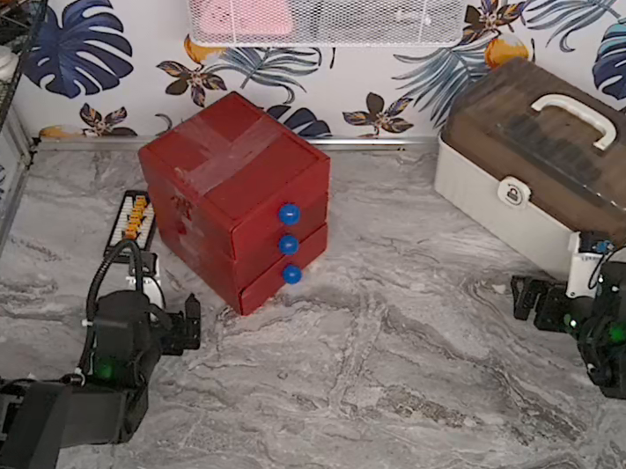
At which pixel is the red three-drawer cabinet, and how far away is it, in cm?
(242, 201), 87.0 cm
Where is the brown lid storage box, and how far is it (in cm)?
(519, 147), 95.2 cm
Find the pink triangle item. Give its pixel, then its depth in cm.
(243, 5), 89.5 cm
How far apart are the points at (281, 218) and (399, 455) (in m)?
0.35
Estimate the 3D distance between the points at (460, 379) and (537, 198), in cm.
28.8
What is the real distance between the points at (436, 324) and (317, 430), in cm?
24.7
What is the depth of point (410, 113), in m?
1.23
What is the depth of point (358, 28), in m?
0.92
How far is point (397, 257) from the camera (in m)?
1.08
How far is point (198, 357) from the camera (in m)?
0.97
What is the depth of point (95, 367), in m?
0.75
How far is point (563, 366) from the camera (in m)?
0.96
